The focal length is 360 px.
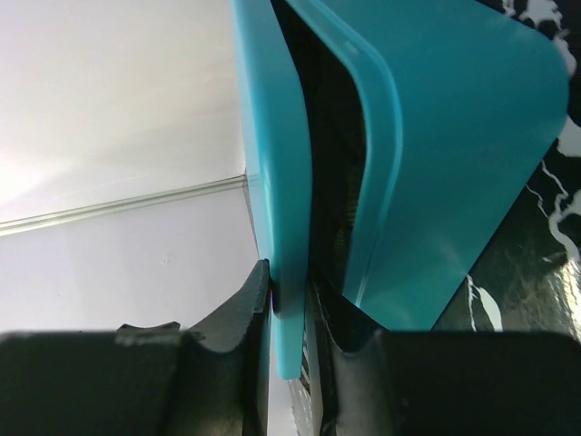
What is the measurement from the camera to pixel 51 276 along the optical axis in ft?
3.314

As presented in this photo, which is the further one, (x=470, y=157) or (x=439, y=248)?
(x=439, y=248)

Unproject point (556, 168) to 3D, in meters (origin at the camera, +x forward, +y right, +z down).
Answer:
(0.105, 0.078, -0.016)

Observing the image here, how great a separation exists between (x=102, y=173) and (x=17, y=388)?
2.793 feet

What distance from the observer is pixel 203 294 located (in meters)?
1.090

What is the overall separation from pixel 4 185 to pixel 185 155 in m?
0.357

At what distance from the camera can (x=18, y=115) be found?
0.478 metres

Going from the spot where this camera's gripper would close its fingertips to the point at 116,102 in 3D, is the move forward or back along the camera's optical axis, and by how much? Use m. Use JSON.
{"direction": "forward", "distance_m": 0.358}

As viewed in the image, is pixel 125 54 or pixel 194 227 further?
pixel 194 227

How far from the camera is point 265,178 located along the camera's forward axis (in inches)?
3.62

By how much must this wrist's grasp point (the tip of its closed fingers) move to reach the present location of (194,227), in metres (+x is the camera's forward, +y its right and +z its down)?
(0.956, -0.307, -0.002)

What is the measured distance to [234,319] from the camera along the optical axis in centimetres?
8.6

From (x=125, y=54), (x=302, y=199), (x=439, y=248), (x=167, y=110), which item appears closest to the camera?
(x=302, y=199)

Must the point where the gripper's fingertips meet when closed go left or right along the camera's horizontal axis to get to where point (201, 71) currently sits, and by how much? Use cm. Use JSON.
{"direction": "left", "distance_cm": 12.5}

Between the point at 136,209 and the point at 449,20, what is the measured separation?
1102 mm

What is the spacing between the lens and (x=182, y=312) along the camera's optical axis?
107.3 cm

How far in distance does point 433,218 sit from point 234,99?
53.4cm

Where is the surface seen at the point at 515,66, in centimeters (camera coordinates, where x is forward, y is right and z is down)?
(9.6, 6.1, -4.3)

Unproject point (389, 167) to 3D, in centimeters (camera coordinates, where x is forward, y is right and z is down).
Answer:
(10.0, 2.7, -1.5)

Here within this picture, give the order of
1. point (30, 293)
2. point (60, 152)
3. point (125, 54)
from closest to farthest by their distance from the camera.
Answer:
point (125, 54), point (60, 152), point (30, 293)

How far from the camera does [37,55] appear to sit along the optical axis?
37.8 cm

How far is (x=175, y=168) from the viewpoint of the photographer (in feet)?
2.888

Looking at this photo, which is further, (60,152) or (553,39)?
(60,152)

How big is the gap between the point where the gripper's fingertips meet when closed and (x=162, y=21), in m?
0.352

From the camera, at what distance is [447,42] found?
102 mm

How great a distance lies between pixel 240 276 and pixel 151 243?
0.287m

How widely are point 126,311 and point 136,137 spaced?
24.22 inches
